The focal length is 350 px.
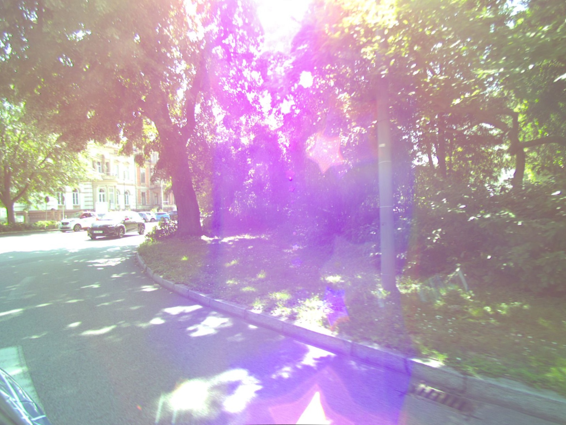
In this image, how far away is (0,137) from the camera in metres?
28.2

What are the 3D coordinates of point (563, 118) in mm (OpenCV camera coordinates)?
(7181, -2333, 8890)

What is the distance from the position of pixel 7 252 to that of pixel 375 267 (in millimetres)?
15171

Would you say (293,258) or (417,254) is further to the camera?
(293,258)

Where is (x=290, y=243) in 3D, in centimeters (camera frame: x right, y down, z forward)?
(26, 103, 1193)

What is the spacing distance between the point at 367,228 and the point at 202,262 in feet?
13.8

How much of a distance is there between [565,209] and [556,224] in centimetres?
26

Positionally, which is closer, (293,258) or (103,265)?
(293,258)

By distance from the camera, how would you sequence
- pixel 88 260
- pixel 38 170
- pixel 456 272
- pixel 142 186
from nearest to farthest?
pixel 456 272, pixel 88 260, pixel 38 170, pixel 142 186

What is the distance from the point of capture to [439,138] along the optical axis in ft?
32.9

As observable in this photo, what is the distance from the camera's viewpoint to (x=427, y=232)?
6703 millimetres

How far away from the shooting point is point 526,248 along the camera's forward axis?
4732 mm

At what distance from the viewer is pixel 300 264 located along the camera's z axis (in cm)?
822

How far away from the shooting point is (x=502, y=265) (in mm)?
5134

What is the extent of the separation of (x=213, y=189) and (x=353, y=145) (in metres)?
12.2

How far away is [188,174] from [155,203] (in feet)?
200

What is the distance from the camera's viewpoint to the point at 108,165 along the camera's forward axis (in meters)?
58.0

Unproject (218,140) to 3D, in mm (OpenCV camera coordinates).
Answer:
(-3899, -4285, 21535)

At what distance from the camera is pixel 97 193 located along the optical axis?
54572 millimetres

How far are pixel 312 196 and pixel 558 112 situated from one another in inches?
300

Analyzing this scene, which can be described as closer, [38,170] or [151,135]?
[151,135]

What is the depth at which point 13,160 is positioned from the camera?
2800 cm

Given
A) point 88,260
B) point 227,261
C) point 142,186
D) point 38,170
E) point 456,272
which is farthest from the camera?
point 142,186
